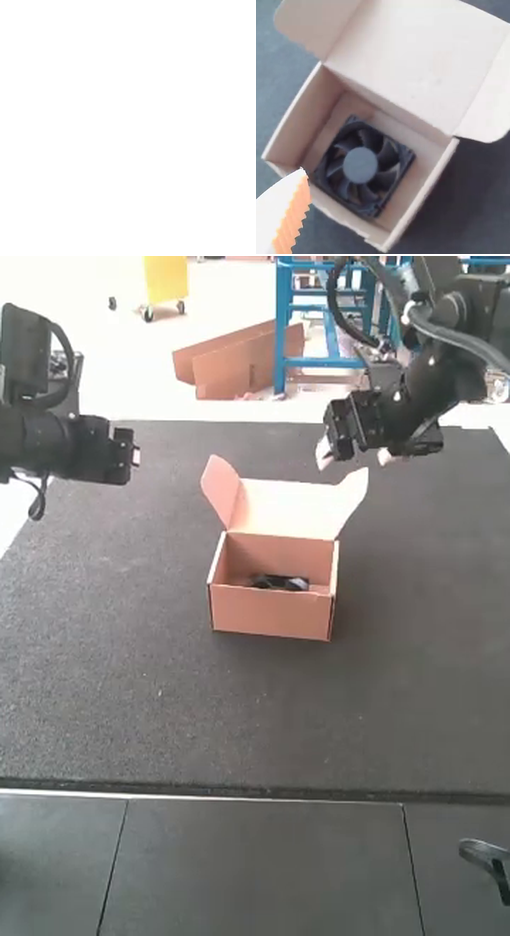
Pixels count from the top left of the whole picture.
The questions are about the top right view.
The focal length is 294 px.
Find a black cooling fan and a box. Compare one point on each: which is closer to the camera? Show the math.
Black cooling fan: at (363, 165), depth ≈ 33.1 cm
Box: at (397, 106), depth ≈ 28.4 cm
Depths: 28.4 < 33.1
Answer: box
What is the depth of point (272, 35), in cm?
43.0
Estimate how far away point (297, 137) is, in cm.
33.4
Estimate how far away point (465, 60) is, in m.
0.268
